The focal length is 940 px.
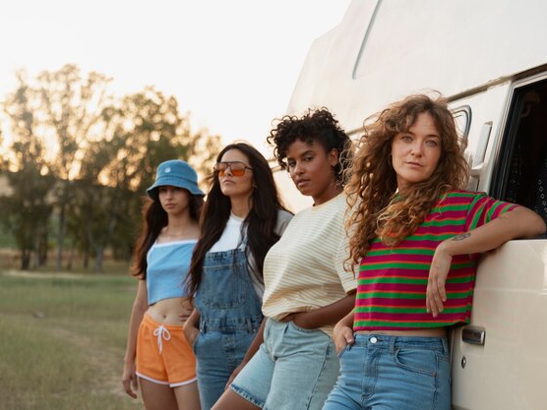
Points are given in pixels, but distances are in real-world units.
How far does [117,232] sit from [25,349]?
149 ft

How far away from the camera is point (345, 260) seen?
3.24m

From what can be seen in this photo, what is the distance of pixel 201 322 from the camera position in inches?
181

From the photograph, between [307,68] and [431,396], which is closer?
[431,396]

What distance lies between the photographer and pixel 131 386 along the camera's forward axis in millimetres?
5638

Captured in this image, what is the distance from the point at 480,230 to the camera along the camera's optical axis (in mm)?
2706

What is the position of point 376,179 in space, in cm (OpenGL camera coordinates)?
(35, 9, -322)

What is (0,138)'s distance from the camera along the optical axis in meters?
56.2

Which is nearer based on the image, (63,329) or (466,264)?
(466,264)

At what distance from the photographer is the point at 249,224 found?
452 centimetres

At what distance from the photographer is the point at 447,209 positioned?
290 centimetres

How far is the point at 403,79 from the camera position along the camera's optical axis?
397 centimetres

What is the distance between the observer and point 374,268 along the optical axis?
301cm

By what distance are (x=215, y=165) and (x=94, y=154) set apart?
53387 mm

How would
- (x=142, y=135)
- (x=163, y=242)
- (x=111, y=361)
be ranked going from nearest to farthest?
(x=163, y=242) → (x=111, y=361) → (x=142, y=135)

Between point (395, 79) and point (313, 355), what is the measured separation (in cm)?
131

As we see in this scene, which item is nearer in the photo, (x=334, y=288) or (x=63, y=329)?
(x=334, y=288)

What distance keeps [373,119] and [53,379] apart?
8.13m

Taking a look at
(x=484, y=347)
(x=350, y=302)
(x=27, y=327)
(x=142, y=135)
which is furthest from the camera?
(x=142, y=135)

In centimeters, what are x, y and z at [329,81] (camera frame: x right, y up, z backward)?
(30, 68, -515)

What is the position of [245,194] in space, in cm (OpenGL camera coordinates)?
(-14, 5, -467)

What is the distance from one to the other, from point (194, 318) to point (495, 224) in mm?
2390

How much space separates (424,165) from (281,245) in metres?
0.87
